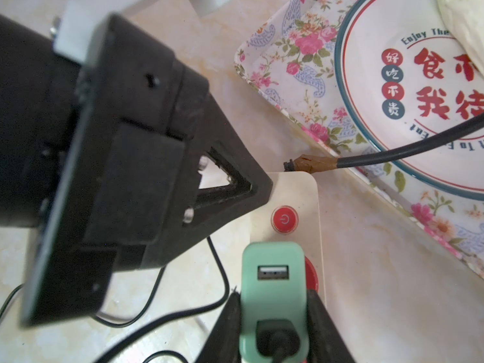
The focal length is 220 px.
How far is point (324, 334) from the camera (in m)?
0.07
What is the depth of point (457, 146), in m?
0.17
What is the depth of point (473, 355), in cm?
14.2
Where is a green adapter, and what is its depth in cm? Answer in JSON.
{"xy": [272, 261], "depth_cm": 9.3}
